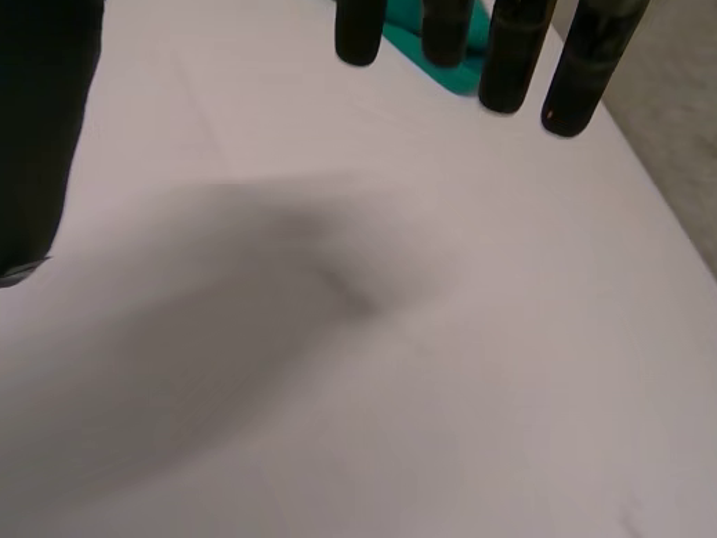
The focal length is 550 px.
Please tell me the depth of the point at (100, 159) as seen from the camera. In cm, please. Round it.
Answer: 22 centimeters or so.
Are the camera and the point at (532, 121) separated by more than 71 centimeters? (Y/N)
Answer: N
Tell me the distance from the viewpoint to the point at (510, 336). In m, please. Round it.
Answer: Depth: 0.32 meters.
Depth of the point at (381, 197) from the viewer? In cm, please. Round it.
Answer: The camera is 31 centimeters from the point at (381, 197).
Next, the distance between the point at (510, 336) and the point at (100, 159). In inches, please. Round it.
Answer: Best guess: 9 inches.
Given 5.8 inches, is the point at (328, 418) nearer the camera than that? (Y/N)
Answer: N
